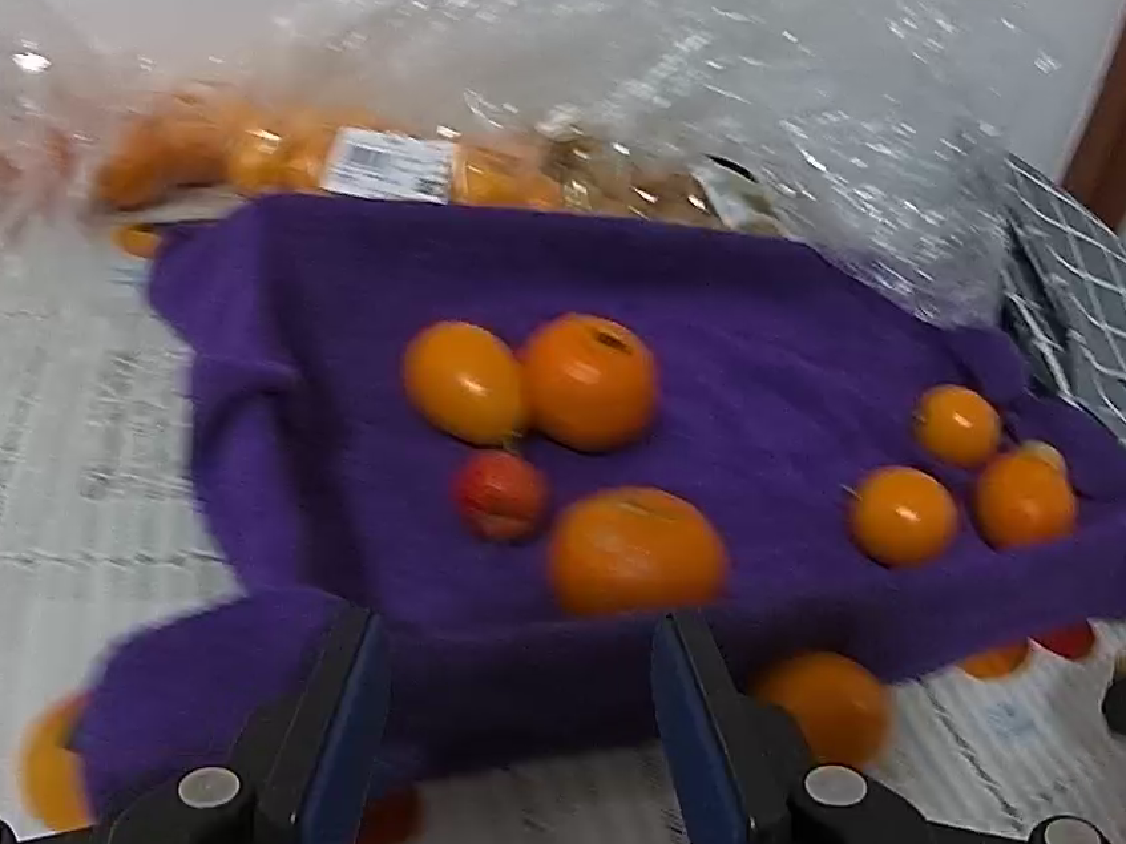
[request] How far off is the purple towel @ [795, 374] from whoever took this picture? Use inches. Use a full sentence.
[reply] The purple towel @ [795, 374] is at a depth of 12.6in.
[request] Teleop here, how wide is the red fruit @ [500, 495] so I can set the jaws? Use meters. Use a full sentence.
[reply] The real width of the red fruit @ [500, 495] is roughly 0.025m.
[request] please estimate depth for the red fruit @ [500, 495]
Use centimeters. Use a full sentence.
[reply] The distance between the lens and the red fruit @ [500, 495] is 20.7cm.
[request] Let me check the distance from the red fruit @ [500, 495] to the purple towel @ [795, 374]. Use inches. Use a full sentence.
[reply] The red fruit @ [500, 495] and the purple towel @ [795, 374] sit about 6.6in from each other.
